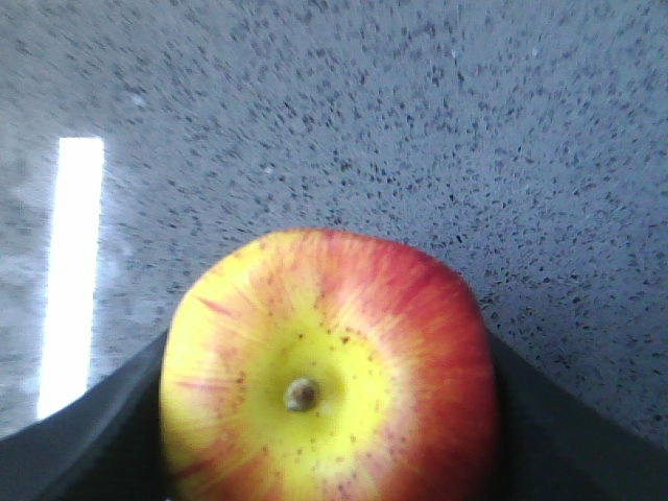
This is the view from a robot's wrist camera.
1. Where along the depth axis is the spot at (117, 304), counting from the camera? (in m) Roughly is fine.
Somewhere near 0.21 m.
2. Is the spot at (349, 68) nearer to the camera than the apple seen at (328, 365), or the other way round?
The apple seen at (328, 365) is closer to the camera.
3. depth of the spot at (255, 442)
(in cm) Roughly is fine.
About 9 cm.
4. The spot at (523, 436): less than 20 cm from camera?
yes
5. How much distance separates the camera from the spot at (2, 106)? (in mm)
About 221 mm from the camera.
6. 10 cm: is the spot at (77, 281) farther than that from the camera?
yes
